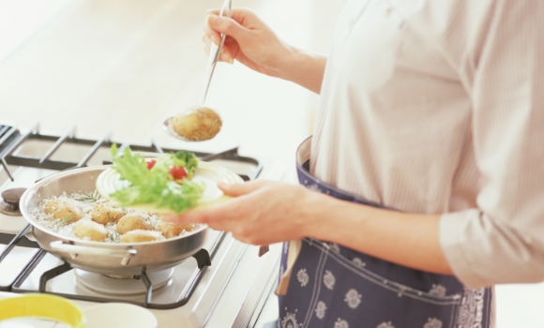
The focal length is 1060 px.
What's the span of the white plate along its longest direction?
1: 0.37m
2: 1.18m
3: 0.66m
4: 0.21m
4
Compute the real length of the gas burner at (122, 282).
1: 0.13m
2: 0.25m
1
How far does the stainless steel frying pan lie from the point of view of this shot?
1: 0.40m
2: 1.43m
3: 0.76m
2
